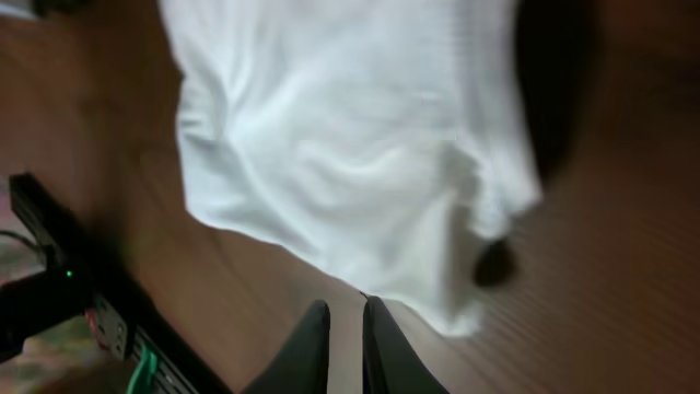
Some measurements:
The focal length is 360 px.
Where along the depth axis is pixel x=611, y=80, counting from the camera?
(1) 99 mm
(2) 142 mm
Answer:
2
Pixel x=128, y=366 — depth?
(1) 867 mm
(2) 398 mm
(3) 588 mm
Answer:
2
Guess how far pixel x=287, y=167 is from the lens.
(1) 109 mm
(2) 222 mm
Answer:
2
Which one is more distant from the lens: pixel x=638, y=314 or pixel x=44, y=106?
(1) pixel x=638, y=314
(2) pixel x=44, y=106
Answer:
2
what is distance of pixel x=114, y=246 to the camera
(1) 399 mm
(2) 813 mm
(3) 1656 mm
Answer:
1
